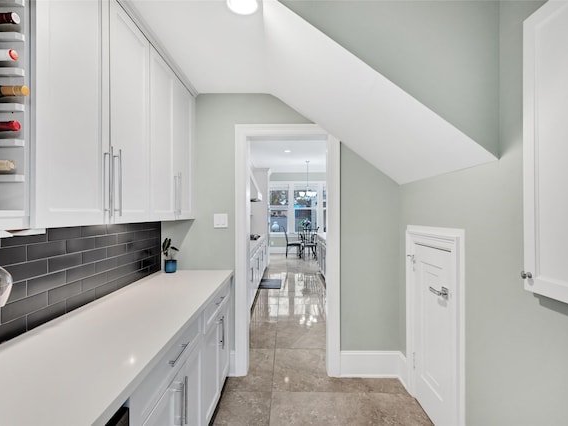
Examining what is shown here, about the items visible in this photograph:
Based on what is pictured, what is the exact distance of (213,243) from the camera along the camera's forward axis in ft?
8.35

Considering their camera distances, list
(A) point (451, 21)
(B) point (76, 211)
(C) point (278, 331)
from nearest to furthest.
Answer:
(B) point (76, 211) → (A) point (451, 21) → (C) point (278, 331)

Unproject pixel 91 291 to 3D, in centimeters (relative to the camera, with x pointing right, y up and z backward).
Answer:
(-104, -43, -164)

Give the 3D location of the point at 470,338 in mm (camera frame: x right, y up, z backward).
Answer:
(938, -632, -1564)

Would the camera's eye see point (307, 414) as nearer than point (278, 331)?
Yes

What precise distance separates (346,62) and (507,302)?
1.28 metres

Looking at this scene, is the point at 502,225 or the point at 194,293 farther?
the point at 194,293

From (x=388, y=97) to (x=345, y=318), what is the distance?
176cm

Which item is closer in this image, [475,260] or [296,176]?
[475,260]

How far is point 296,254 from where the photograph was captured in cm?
949

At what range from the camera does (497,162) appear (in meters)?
1.35

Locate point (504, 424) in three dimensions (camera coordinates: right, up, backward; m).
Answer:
(0.93, -0.89, -1.32)

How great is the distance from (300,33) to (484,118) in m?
0.94

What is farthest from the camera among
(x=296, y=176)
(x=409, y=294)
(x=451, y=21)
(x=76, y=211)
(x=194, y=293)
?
(x=296, y=176)

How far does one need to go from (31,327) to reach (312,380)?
194 cm

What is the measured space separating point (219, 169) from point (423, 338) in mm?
1964

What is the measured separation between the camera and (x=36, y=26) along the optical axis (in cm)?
94

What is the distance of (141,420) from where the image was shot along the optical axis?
961mm

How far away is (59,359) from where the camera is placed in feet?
3.26

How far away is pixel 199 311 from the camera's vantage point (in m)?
1.54

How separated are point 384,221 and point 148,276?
6.21 feet

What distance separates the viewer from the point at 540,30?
1.04 metres

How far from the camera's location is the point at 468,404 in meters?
1.59
